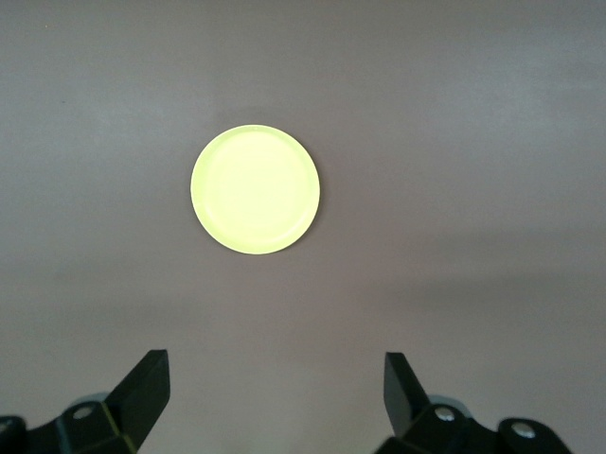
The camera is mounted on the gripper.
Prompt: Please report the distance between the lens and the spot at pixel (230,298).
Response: 56.8 centimeters

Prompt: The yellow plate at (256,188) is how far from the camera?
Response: 53.2 centimeters

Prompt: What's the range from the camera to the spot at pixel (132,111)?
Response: 52.3 centimeters

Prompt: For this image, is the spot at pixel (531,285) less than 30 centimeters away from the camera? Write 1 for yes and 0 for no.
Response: 0

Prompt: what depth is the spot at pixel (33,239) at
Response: 56.0 centimeters

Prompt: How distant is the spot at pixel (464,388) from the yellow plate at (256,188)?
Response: 45.5 centimeters

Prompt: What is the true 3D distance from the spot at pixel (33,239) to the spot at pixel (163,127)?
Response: 27.3 centimeters

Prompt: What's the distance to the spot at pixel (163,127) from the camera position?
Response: 52.6 centimeters

